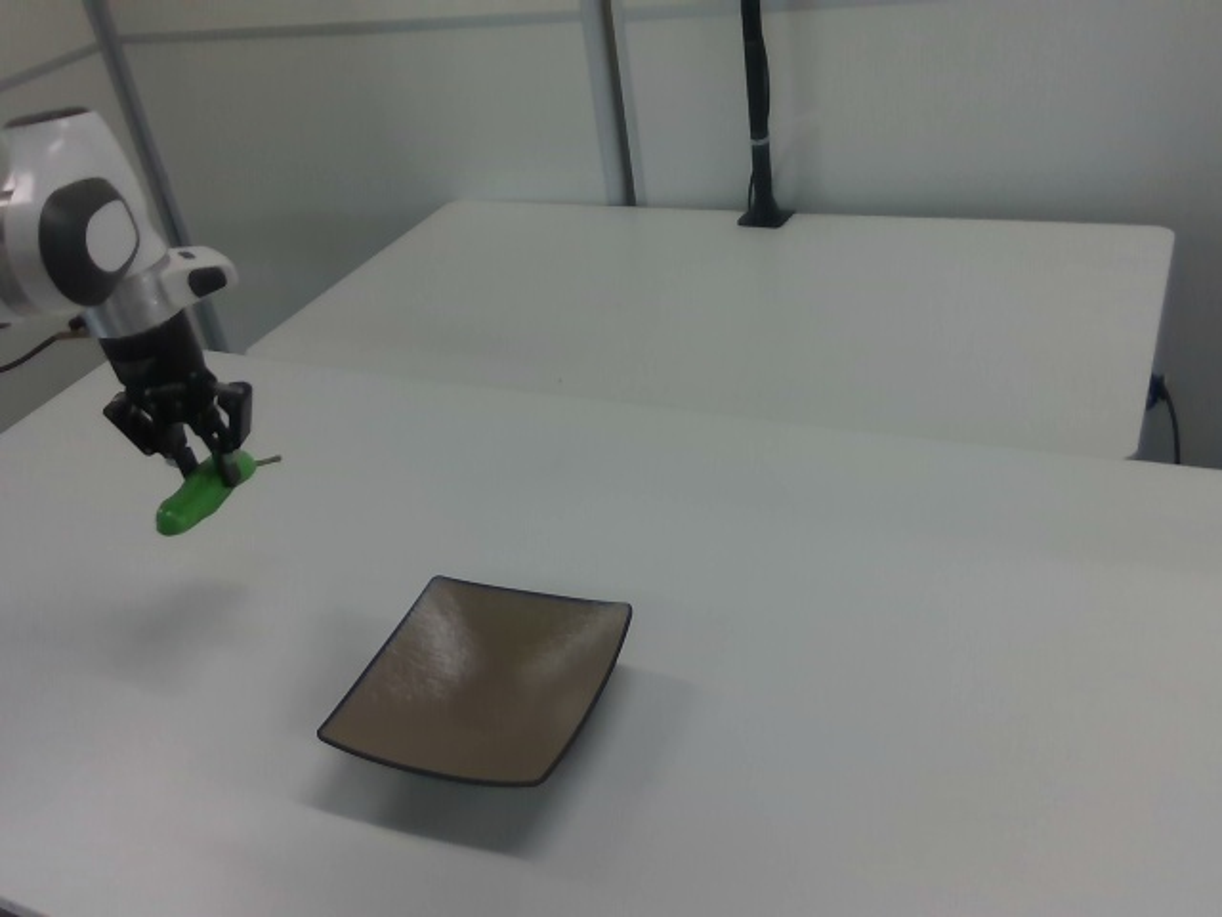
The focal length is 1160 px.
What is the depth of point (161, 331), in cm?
99.1
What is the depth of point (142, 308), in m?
0.960
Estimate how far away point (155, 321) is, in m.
0.971
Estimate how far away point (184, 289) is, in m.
0.983
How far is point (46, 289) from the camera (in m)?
0.840
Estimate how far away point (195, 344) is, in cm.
102.2
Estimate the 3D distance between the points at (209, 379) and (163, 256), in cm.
11.9
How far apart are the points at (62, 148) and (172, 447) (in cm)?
29.8
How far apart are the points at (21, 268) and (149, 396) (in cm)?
22.4
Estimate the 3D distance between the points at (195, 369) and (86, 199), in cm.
19.8
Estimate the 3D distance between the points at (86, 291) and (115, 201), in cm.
7.8
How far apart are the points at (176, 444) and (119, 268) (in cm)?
24.3
